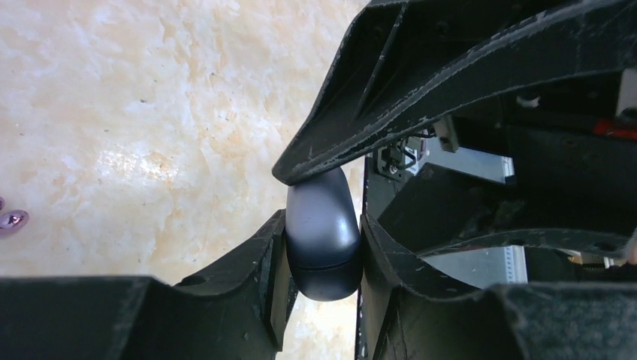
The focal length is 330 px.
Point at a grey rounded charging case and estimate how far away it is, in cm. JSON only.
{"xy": [321, 226], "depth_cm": 10.9}
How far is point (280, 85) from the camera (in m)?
0.419
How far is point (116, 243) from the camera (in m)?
0.268
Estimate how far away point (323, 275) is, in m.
0.108
